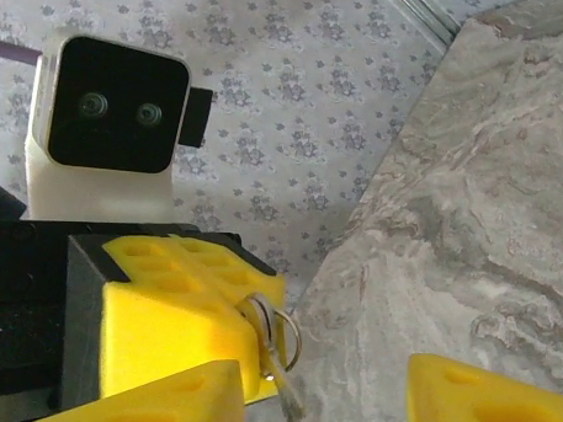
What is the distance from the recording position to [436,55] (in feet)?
2.631

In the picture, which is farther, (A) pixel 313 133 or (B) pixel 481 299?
(A) pixel 313 133

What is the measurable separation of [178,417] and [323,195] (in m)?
0.697

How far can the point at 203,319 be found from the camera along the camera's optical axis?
0.106 m

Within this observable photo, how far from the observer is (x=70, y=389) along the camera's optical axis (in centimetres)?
13.1

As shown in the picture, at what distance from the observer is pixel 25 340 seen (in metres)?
0.150

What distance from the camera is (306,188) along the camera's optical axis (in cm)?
75.0

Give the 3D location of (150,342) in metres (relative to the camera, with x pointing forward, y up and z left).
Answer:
(0.109, -0.029, 0.028)

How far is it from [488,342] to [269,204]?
40.6cm

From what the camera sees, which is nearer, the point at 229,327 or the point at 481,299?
the point at 229,327

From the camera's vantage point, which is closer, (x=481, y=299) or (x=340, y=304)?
(x=481, y=299)

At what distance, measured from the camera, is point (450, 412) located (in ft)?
0.221

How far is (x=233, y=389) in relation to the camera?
88mm

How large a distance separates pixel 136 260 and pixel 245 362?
1.80 inches

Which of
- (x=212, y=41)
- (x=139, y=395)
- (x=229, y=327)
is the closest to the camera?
(x=139, y=395)

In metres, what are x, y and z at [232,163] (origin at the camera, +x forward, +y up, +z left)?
(0.704, 0.070, 0.070)

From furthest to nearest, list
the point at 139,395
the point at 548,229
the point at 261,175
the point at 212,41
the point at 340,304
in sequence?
the point at 261,175, the point at 212,41, the point at 340,304, the point at 548,229, the point at 139,395

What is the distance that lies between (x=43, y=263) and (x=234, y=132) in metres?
0.563

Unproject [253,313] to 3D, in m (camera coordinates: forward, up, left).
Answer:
(0.110, -0.023, 0.006)

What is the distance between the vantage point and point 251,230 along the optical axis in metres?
0.728

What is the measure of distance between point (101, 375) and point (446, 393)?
78mm

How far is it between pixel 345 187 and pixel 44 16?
473 millimetres

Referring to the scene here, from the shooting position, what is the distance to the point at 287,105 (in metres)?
0.722
